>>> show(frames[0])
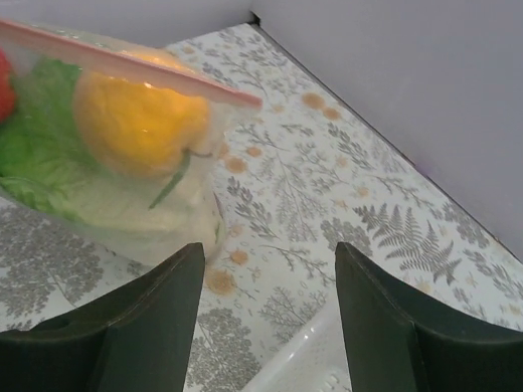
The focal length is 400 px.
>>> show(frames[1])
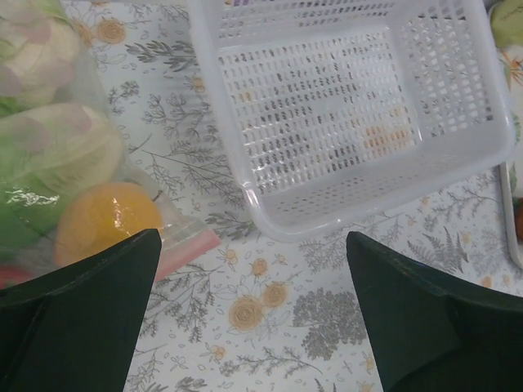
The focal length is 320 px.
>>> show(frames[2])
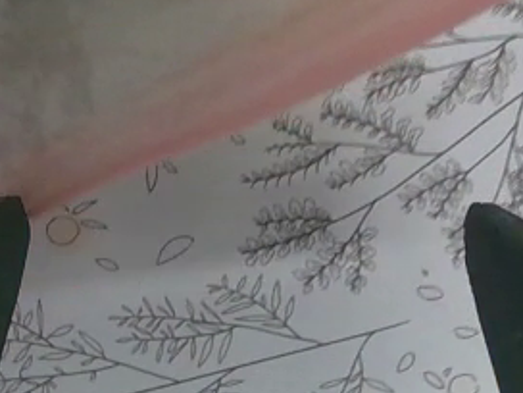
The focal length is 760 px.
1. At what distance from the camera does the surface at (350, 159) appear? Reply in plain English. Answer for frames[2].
The camera is 19.5 cm from the surface at (350, 159).
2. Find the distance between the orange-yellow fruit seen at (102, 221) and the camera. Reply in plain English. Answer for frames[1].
Roughly 22.7 cm.
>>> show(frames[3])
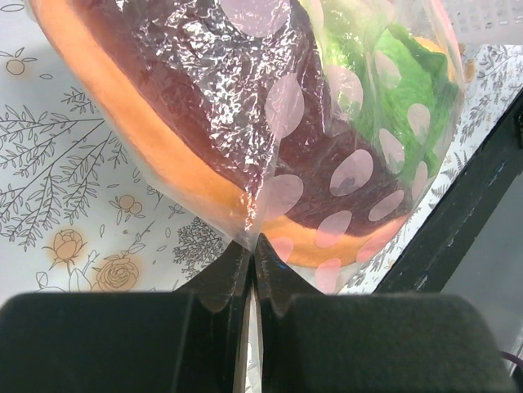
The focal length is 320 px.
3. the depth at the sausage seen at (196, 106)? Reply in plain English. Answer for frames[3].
Roughly 11.3 cm.
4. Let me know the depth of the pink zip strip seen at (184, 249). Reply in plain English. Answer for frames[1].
Maybe 25.2 cm.
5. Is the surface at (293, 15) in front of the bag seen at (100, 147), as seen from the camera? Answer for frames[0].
no
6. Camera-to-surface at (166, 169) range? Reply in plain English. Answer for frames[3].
Its depth is about 12.1 cm.
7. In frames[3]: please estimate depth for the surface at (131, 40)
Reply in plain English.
10.5 cm.
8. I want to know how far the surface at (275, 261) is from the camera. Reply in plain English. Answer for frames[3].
The camera is 10.3 cm from the surface at (275, 261).
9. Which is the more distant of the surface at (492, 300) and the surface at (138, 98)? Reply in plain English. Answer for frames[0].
The more distant is the surface at (492, 300).
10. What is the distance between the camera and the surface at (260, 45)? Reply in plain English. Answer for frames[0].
Somewhere near 73.8 cm.
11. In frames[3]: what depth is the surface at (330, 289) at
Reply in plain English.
Around 19.6 cm.
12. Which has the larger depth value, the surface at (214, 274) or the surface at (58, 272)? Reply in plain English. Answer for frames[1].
I'd go with the surface at (214, 274).
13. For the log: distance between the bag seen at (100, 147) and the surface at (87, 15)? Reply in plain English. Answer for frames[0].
Just about 51.2 cm.
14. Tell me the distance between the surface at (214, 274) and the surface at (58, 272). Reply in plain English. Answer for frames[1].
They're about 28.0 cm apart.
